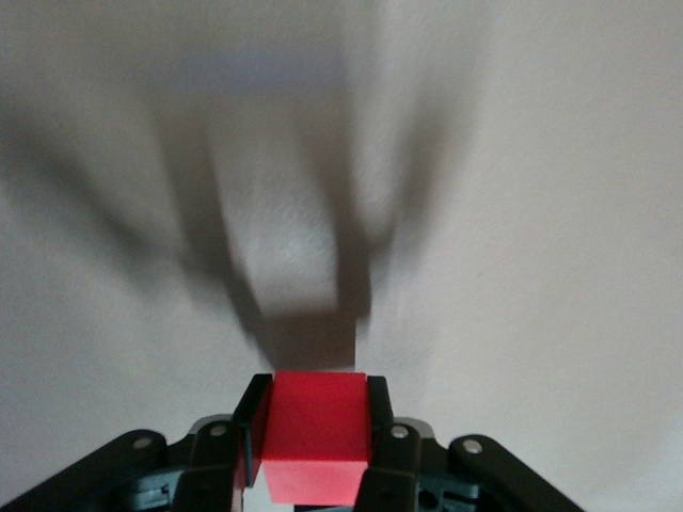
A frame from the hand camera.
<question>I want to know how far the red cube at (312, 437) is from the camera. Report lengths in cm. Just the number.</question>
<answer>13.1</answer>
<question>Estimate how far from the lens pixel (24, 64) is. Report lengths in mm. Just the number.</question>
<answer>99</answer>
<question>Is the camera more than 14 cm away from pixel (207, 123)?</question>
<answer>No.</answer>
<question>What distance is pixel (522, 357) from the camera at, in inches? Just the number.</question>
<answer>7.5</answer>
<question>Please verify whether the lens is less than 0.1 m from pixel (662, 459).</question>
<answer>No.</answer>
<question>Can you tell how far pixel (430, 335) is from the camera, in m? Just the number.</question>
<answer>0.176</answer>
